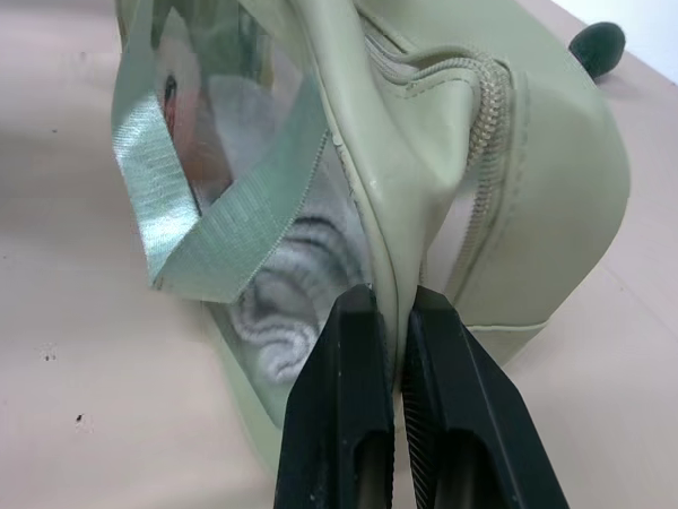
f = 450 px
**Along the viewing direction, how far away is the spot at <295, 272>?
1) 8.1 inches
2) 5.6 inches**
2

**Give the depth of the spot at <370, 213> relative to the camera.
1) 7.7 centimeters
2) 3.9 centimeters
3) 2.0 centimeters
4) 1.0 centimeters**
1

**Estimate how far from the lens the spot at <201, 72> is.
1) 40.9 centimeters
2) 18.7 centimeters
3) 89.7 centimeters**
2

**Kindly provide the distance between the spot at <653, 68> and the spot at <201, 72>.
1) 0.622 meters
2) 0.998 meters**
1

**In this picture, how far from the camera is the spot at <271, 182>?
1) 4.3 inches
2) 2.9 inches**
1

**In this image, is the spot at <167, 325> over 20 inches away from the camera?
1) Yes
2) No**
2

